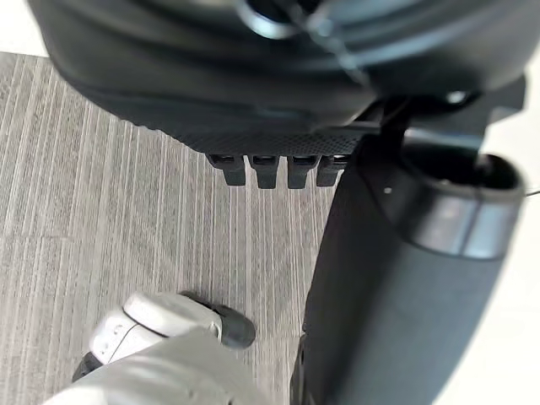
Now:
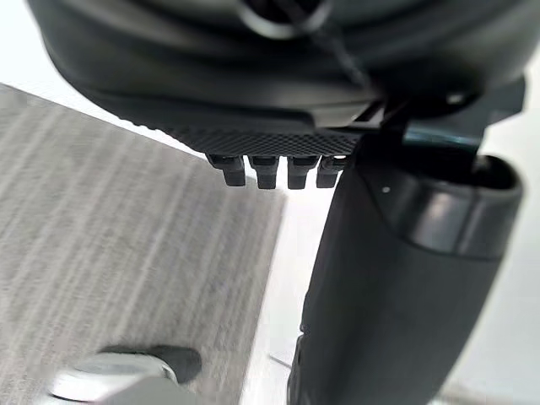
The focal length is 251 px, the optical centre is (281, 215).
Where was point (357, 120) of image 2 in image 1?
on the gripper
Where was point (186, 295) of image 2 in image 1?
[284, 211]
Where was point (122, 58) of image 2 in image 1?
on the gripper
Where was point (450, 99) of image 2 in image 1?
on the gripper
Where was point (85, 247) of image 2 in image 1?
[195, 191]
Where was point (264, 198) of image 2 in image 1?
hidden
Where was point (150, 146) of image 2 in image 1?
hidden
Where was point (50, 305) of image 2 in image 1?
[189, 239]
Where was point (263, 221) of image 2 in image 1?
hidden
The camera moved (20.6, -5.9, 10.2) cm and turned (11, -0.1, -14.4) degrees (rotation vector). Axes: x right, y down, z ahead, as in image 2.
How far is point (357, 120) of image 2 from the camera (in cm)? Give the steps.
Match in image 1: it moves with the camera, so can't triangulate
Depth by eye ≈ 5.4 cm
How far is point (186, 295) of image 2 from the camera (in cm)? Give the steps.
Match in image 1: (284, 211)
Lens distortion: small
Without the rotation = (284, 211) rotated by (-11, 0.1, 14.4) degrees = (279, 260)
Disparity in x = 279 − 186 = 93 px
Pixels from centre = 279 − 281 = -2 px
Depth = (focal length × move right − pixels from centre × move ahead) ÷ disparity = (251 × 20.6 − (-2) × 10.2) ÷ 93 = (5170.6 − (-20.4)) ÷ 93 = 5191 ÷ 93 = 55.8 cm
